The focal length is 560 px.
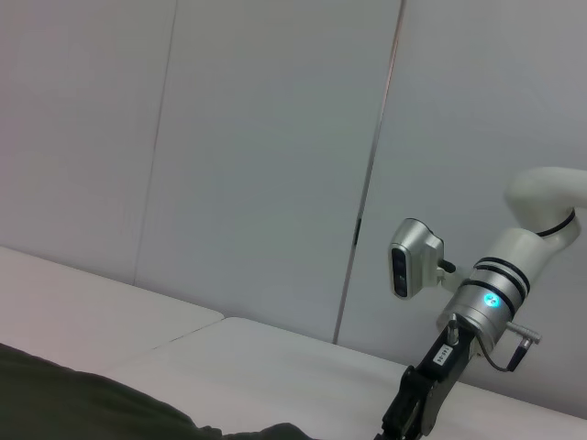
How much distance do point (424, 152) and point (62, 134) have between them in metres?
0.598

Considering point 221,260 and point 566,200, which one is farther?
point 221,260

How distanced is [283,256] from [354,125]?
0.715ft

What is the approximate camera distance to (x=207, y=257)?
87.6 centimetres

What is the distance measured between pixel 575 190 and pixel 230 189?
18.96 inches

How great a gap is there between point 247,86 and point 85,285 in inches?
15.54

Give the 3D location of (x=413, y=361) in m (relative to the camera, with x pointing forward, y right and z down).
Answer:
(0.781, 0.175, 0.194)

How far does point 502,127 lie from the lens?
0.725m

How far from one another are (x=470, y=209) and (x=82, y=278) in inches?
23.83

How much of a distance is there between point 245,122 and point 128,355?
0.381 meters

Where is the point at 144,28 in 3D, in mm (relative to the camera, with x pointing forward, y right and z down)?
(890, -226, -307)

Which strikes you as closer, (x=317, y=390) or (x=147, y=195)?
(x=317, y=390)

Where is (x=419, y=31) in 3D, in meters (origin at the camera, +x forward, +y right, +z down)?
(0.753, 0.176, -0.256)

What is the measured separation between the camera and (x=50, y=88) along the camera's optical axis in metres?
0.954

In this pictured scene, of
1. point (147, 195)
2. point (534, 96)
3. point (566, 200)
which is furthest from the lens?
point (147, 195)

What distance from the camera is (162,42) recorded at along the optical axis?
2.889ft

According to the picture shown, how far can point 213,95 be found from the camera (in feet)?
2.811

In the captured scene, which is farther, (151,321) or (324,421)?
(151,321)

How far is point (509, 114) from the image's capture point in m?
0.721

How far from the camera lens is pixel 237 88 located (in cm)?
84.3

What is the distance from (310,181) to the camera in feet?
2.670

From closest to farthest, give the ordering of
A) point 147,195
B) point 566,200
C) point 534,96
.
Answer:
point 566,200
point 534,96
point 147,195

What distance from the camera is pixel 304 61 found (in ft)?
2.645
